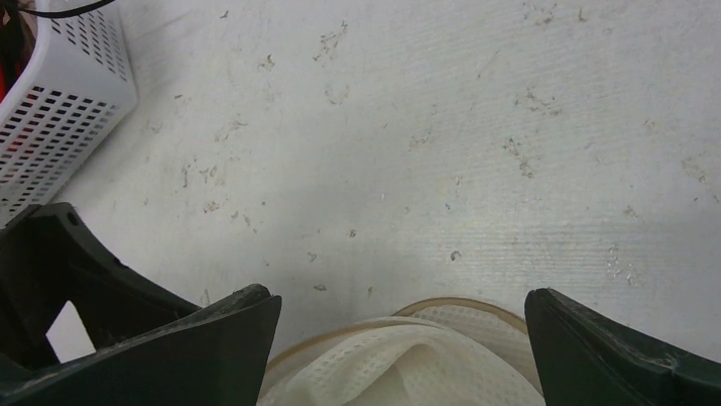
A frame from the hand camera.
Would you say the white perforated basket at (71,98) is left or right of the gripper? Left
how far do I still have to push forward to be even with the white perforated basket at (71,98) 11.2 in
